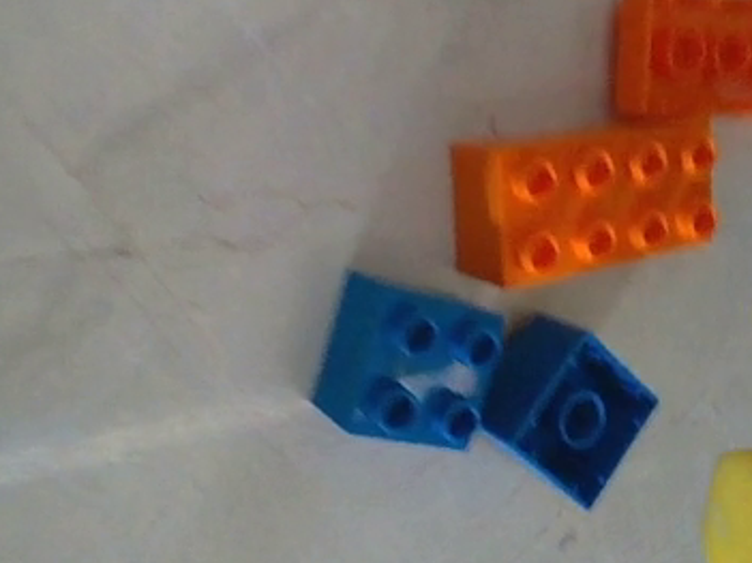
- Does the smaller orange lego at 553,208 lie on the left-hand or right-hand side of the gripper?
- Right
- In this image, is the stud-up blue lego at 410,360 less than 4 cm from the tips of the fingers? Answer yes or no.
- No
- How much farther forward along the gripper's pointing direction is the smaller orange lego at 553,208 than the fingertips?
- 0.096 m
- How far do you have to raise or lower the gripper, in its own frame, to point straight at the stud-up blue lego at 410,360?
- Down: 0.039 m
